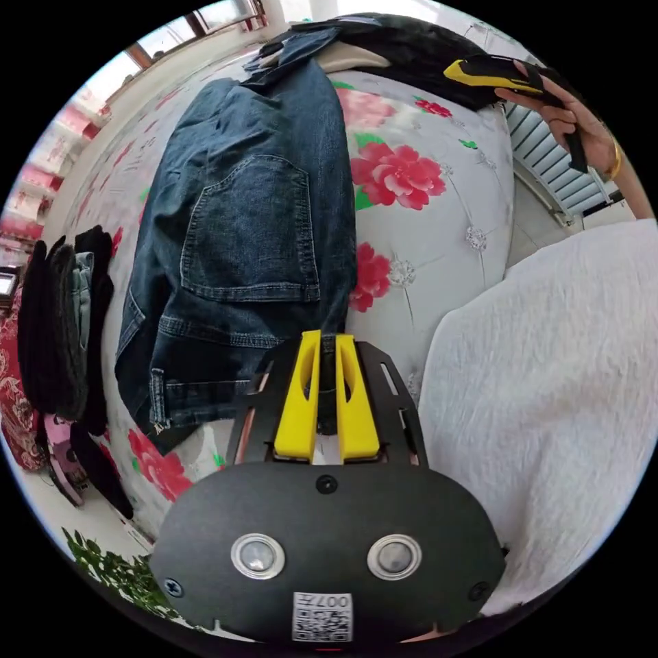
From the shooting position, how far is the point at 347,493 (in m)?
0.043
